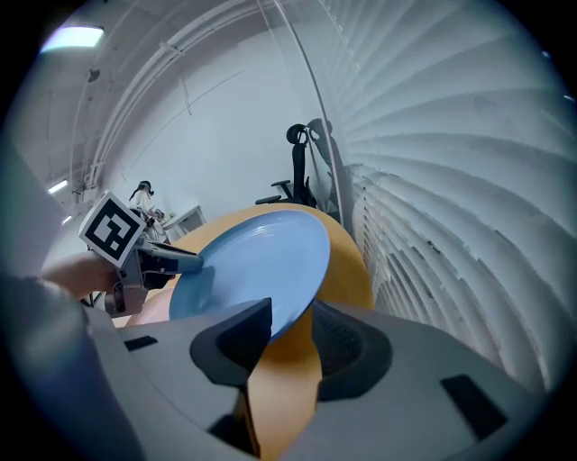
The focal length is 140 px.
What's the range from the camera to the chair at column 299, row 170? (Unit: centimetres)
Estimated at 113 cm.
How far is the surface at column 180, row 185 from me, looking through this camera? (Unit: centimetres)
Estimated at 180 cm.
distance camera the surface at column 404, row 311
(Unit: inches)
The depth is 5 in.
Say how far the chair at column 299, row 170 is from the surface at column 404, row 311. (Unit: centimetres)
About 119 cm.
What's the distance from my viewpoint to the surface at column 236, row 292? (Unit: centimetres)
The depth is 16 cm.
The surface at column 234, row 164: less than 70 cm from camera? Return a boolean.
false
